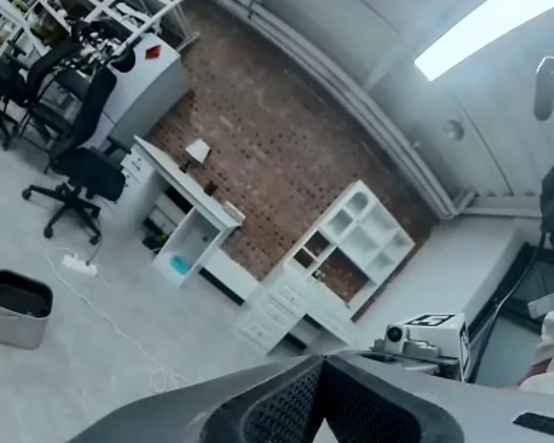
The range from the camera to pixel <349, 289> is 2.4 m.
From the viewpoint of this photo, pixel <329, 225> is 2.1 m away.
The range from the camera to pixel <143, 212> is 2.1 m.
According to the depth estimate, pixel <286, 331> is 1.8 m from the camera.
